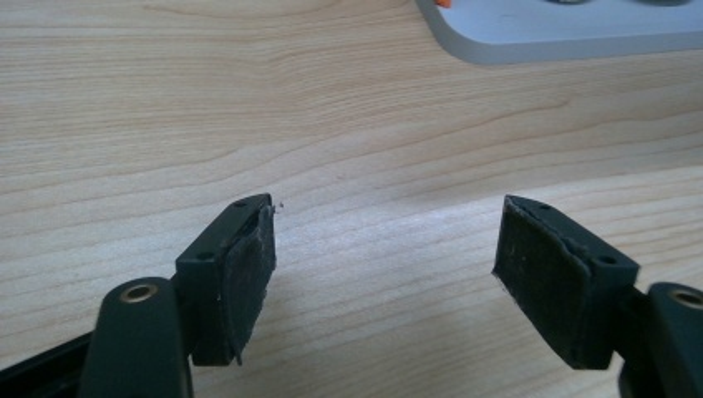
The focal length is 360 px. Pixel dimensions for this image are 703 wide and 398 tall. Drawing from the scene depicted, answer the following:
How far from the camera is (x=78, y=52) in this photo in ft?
0.51

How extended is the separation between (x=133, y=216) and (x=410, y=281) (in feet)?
0.32

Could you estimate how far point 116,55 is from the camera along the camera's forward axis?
0.16m

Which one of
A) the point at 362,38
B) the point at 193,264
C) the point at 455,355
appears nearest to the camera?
the point at 193,264

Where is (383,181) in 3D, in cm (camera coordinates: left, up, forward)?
(-1.2, 0.7, 14.0)

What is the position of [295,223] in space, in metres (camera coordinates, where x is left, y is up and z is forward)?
(0.020, -0.008, 0.127)

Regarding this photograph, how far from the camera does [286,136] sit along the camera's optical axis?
14.5 cm

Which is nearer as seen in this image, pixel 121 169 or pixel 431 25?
pixel 121 169

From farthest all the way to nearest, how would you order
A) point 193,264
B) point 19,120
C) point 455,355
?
point 19,120, point 455,355, point 193,264

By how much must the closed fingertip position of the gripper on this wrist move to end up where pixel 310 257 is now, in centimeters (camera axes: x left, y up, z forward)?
(2.3, -1.2, 0.8)

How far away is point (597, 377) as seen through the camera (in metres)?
0.10

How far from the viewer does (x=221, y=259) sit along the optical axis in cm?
6.7

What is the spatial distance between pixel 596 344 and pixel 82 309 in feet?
0.43

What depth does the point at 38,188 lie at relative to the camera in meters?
0.12

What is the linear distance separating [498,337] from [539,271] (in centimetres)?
4.5

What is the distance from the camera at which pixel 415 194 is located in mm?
139

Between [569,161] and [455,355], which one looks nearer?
[455,355]

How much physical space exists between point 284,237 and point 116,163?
0.225 ft

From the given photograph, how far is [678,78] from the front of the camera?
0.636ft

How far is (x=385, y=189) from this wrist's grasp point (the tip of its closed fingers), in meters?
0.03

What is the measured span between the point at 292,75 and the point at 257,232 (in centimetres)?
10.2

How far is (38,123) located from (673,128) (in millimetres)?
278

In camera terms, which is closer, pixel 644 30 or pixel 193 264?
pixel 193 264

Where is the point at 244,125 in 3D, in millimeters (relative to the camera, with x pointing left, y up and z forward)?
(43, 30, 146)

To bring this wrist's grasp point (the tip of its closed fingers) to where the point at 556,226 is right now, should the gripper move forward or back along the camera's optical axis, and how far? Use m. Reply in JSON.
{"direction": "back", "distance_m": 0.035}

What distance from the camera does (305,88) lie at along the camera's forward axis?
16.0 centimetres

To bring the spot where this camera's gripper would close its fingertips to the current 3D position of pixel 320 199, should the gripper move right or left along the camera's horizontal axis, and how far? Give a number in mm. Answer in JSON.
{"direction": "left", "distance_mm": 21}
